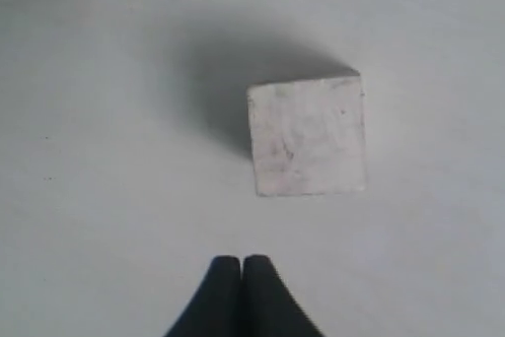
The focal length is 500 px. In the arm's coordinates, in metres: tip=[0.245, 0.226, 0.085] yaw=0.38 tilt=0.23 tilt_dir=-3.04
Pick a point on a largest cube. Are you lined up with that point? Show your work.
Largest cube: pixel (306, 123)
Spot straight below the gripper: (271, 200)
Offset right in the picture ≈ 0.011 m
Offset up in the picture ≈ 0.027 m
Picture right, in the arm's axes = (cos(yaw), sin(yaw)) = (cos(0.38), sin(0.38)) = (0.929, 0.371)
Picture up, in the arm's axes = (-sin(yaw), cos(yaw)) = (-0.371, 0.929)
Move = offset right · picture right + offset up · picture up = 0.011 · (0.929, 0.371) + 0.027 · (-0.371, 0.929) = (0.000, 0.029) m
Goal = tip + move = (0.245, 0.226) + (0.000, 0.029) = (0.245, 0.255) m
Distance to move = √(0.000² + 0.029²) = 0.029 m
Lined up (within 0.02 m)? 0.029 ≥ 0.02, so no
